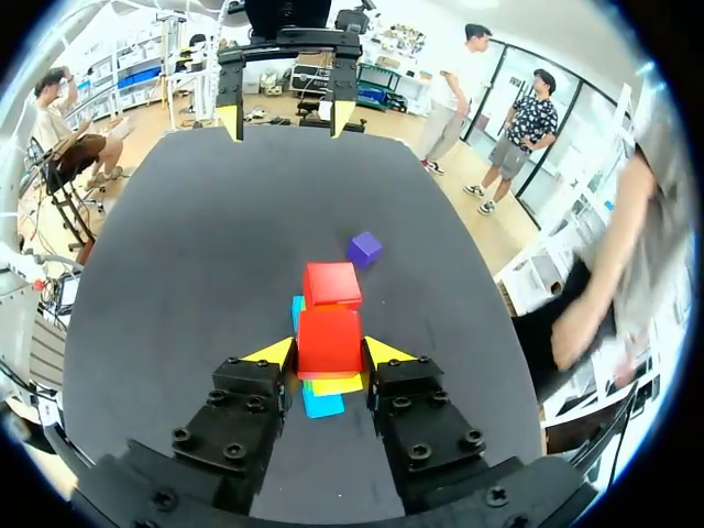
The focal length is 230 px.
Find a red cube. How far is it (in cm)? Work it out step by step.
Position in the image: (328, 332)
Edges: (297, 343), (360, 343)
Size in pixels = 360 - 297 = 63 px
Real size ≈ 2.7 cm
Distance from the camera = focal length · real size / size in pixels = 230 · 2.7 / 63 = 9.9 cm
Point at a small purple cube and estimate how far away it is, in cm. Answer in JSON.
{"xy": [365, 248], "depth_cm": 28.5}
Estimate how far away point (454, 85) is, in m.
1.167
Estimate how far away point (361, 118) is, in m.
2.696
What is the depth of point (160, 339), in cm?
18.7
